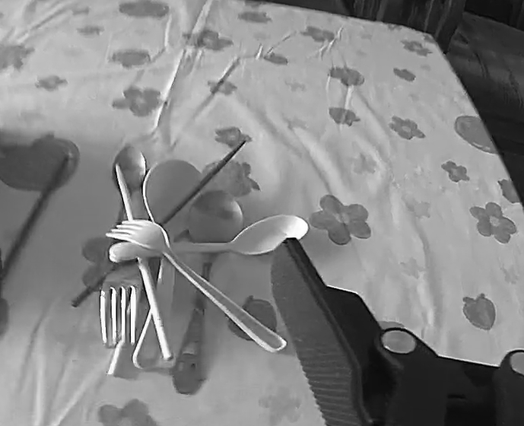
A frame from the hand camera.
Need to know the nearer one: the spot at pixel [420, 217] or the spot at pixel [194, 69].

spot at pixel [420, 217]

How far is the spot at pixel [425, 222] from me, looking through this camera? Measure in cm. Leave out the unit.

41.8

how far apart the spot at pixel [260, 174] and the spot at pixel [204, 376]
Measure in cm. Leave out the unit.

20.1

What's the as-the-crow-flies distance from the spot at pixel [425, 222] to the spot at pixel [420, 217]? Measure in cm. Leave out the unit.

0.7

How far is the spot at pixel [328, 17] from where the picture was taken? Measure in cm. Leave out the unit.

73.4

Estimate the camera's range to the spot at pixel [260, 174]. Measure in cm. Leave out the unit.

42.6

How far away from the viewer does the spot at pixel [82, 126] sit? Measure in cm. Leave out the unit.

42.7

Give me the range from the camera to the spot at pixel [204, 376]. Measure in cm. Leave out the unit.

28.2

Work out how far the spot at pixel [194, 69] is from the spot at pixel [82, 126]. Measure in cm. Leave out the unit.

17.2

